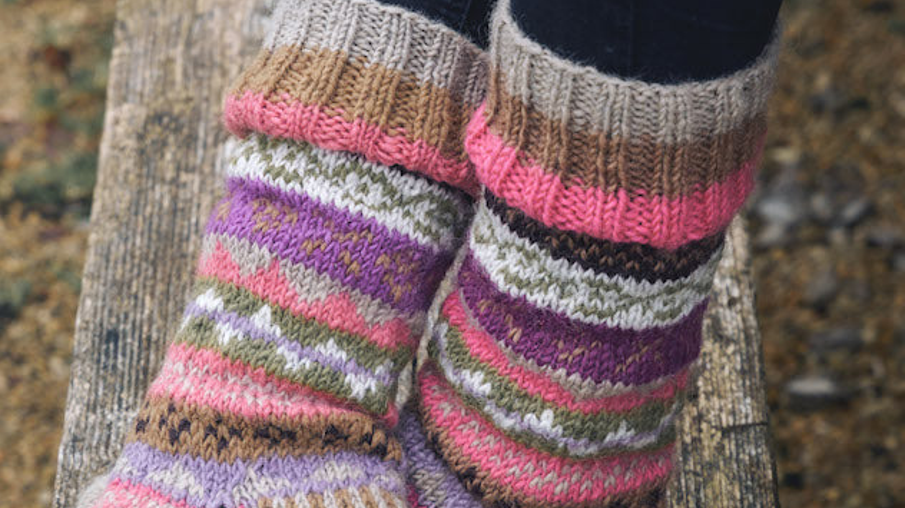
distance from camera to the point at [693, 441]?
35.4 inches.
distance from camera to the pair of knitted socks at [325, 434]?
31.8 inches.
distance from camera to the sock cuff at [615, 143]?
28.0 inches.
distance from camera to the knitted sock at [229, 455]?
31.7 inches.
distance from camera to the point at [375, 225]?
31.1 inches.
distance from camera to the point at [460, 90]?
31.2 inches.
